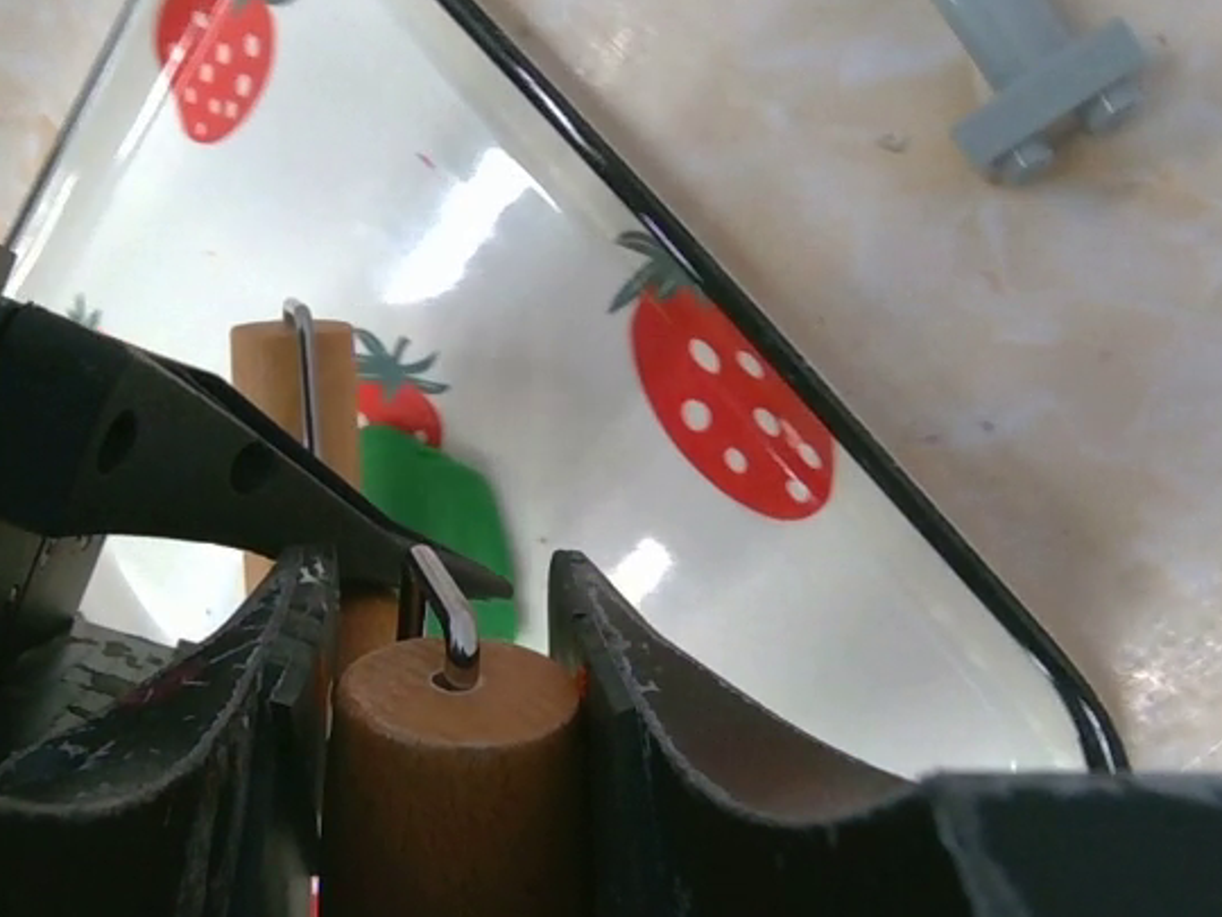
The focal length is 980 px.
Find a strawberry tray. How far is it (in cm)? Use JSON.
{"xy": [326, 152], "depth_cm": 29.7}
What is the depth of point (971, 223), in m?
0.21
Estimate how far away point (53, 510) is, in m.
0.10
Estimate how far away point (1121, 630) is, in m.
0.20
